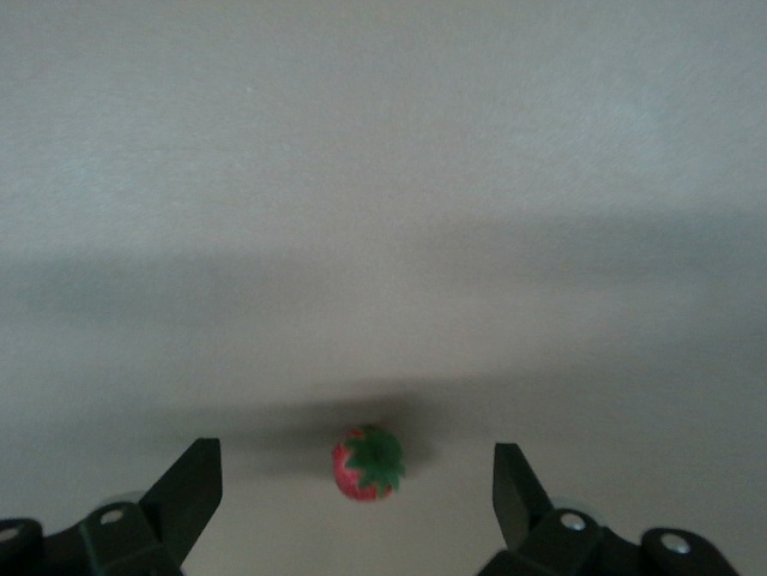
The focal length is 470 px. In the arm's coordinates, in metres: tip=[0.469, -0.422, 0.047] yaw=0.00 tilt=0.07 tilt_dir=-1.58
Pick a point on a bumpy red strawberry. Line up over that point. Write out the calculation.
Bumpy red strawberry: at (368, 467)
Where the gripper would land: (365, 406)
Gap right in the image ≈ 0.002 m
Gap up in the image ≈ -0.017 m
Image right, in the arm's axes = (cos(yaw), sin(yaw)) = (cos(0.00), sin(0.00)) = (1.000, 0.000)
Image up, in the arm's axes = (-sin(yaw), cos(yaw)) = (0.000, 1.000)
Move = gap right · image right + gap up · image up = 0.002 · (1.000, 0.000) + (-0.017) · (0.000, 1.000) = (0.002, -0.017) m
New position = tip + move = (0.469, -0.422) + (0.002, -0.017) = (0.471, -0.439) m
Distance to move = √(0.002² + (-0.017)²) = 0.017 m
Lined up to begin with (within 0.02 m)? 0.017 < 0.02, so yes
